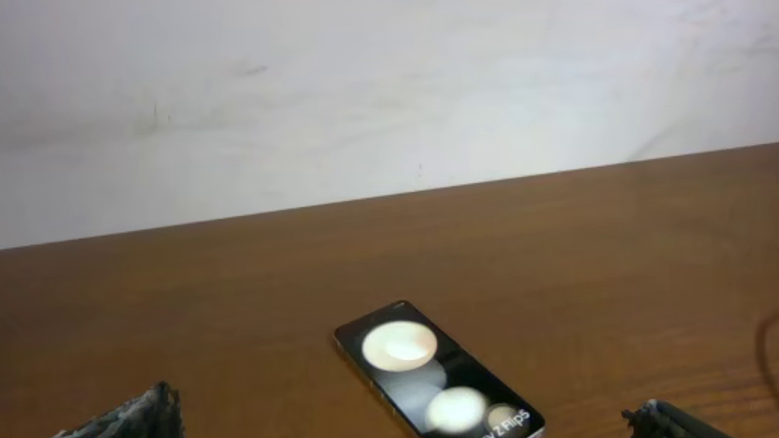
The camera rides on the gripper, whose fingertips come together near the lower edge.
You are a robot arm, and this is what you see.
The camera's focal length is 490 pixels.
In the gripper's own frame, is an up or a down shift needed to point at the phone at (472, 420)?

Down.

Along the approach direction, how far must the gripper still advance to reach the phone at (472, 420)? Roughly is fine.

0.16 metres.

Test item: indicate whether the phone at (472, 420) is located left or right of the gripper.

Right.

